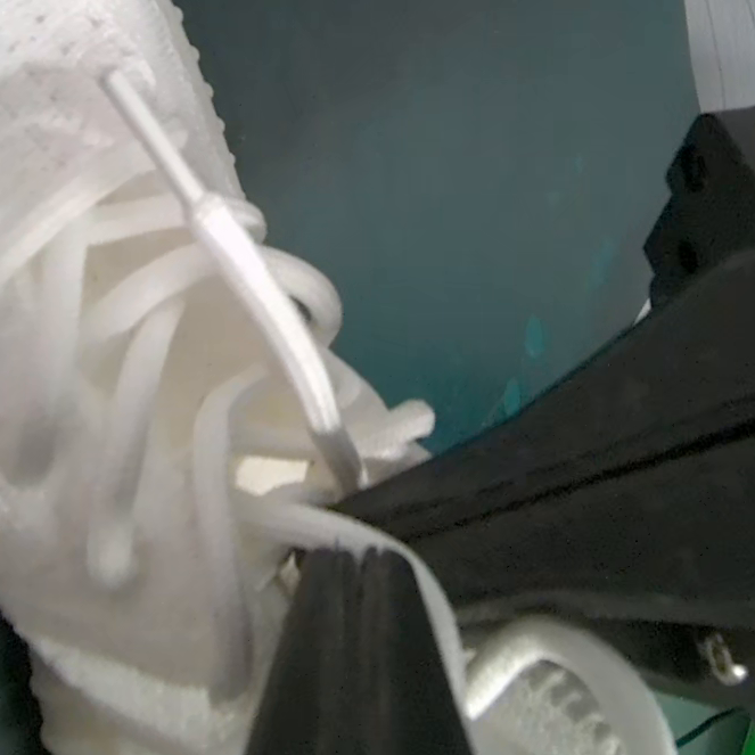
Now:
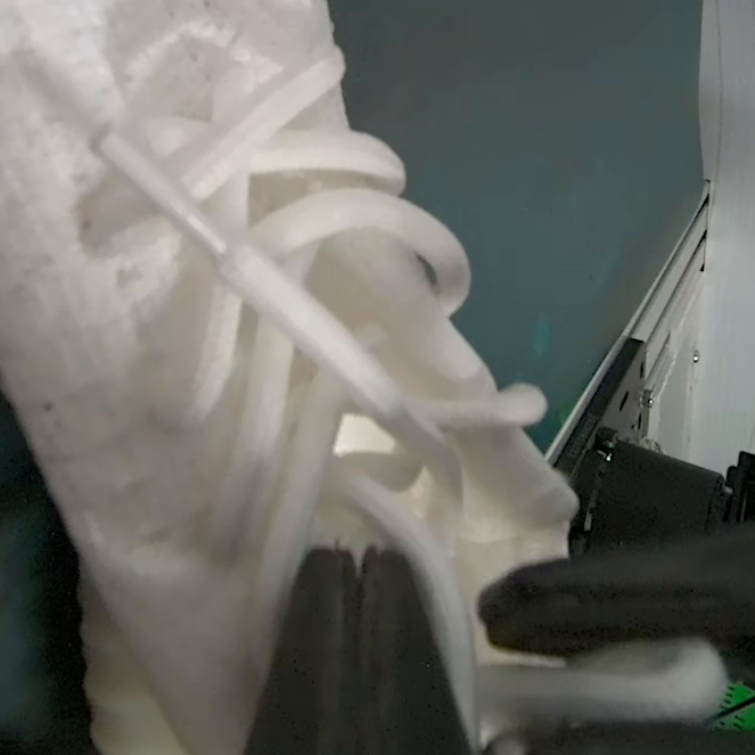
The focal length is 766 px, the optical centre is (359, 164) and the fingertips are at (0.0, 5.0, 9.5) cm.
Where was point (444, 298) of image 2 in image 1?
[321, 331]
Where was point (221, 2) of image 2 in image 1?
[66, 94]
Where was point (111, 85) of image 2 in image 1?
out of view
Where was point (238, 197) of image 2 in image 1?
[69, 270]
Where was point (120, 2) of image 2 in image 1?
out of view
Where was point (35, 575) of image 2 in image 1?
out of view
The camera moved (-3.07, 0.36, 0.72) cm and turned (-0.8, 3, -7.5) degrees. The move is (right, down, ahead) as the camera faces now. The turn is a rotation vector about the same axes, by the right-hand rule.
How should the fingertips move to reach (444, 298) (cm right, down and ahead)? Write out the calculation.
Match in image 1: (321, 331)
Lens distortion: small
Corrected for the turn = (321, 331) rotated by (0.8, -3, 7.5) degrees = (260, 312)
Parallax in x = 260 − 444 = -184 px
Pixels from centre = 260 − 359 = -99 px
Depth = (focal length × move right − pixels from centre × move ahead) / parallax = (766 × (-3.07) − (-99) × 0.72) / (-184) = (-2351.62 − (-71.28)) / (-184) = -2280.34 / (-184) = 12.4 cm
Right of the camera ≈ 1.4 cm
Down from the camera ≈ 2.0 cm
Offset = (right, down, depth) − fingertips = (1.4, 2.0, 12.4) − (0.0, 5.0, 9.5) = (1.4, -3.0, 2.9) cm
Between the fingers? no
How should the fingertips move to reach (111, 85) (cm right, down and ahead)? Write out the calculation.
Match in image 1: out of view, so can't triangulate
Estimated depth ≈ 7.9 cm
Right of the camera = (x − centre x) × depth / focal length = (111 − 359) × 7.9 / 766 = -2.6 cm
Down from the camera = (y − centre y) × depth / focal length = (85 − 164) × 7.9 / 766 = -0.8 cm
Offset = (right, down, depth) − fingertips = (-2.6, -0.8, 7.9) − (0.0, 5.0, 9.5) = (-2.6, -5.8, -1.6) cm
Between the fingers? no
